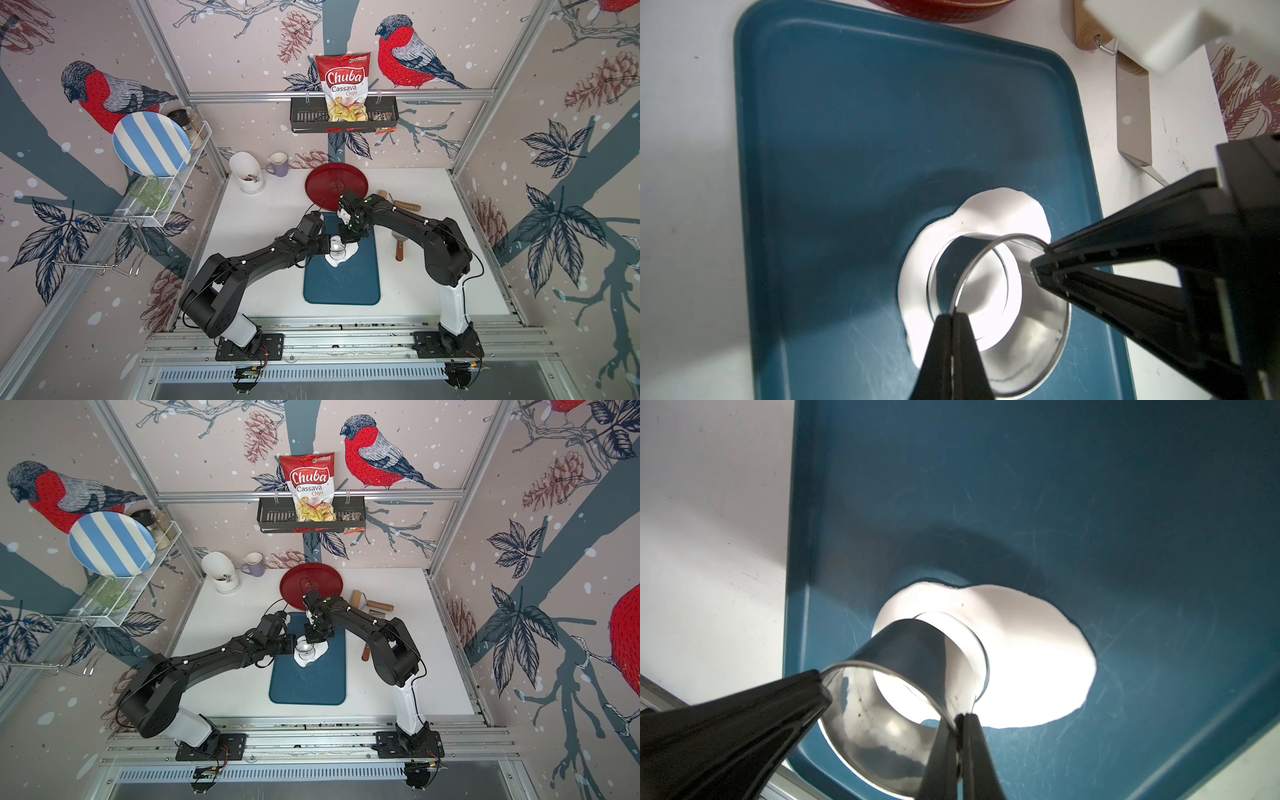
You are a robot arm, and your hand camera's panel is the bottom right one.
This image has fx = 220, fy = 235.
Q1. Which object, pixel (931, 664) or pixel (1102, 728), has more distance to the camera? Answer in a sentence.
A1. Of the pair pixel (931, 664) and pixel (1102, 728), the one farther out is pixel (1102, 728).

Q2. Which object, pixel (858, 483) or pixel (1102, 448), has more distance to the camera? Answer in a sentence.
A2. Of the pair pixel (858, 483) and pixel (1102, 448), the one farther out is pixel (858, 483).

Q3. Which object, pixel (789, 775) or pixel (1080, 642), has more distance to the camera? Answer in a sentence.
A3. Of the pair pixel (789, 775) and pixel (1080, 642), the one farther out is pixel (789, 775).

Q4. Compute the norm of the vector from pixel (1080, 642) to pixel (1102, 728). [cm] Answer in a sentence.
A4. Pixel (1102, 728) lies at a distance from pixel (1080, 642) of about 6 centimeters.

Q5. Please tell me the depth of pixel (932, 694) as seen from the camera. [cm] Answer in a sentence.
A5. Pixel (932, 694) sits 8 centimeters from the camera.

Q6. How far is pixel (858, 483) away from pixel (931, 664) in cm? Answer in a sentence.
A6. Measured point to point, pixel (858, 483) and pixel (931, 664) are 11 centimeters apart.

